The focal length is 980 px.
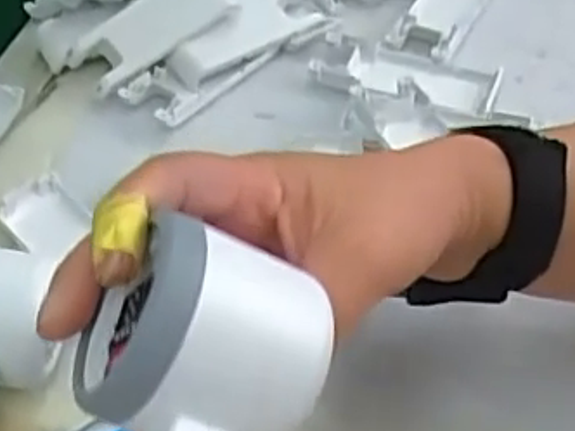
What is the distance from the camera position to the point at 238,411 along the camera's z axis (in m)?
0.256

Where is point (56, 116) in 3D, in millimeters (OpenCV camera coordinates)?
(-133, -57, 555)

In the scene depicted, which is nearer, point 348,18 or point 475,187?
point 475,187

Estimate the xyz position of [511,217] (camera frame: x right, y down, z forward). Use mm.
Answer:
(79, 1, 355)

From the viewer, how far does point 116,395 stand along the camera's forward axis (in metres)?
0.253

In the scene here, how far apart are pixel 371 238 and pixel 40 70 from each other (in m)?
0.325

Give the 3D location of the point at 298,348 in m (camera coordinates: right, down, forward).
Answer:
(0.003, 0.036, 0.269)

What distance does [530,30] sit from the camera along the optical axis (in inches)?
23.91

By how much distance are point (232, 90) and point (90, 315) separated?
30.6cm

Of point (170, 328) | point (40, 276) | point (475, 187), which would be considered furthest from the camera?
point (40, 276)

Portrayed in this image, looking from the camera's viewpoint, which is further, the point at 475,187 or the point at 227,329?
the point at 475,187

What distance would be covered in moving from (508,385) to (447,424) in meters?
0.036

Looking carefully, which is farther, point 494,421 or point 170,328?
point 494,421

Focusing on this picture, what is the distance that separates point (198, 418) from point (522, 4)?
44.3cm

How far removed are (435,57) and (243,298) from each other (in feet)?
1.155

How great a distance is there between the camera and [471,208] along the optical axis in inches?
13.68

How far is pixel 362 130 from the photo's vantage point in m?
0.538

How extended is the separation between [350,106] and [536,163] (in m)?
0.204

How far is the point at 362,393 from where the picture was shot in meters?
0.434

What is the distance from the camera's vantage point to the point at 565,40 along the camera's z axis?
60.6 centimetres

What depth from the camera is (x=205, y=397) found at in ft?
0.831

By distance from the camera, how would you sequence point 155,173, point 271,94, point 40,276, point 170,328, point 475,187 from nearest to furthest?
point 170,328 < point 155,173 < point 475,187 < point 40,276 < point 271,94

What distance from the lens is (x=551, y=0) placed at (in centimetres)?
62.0
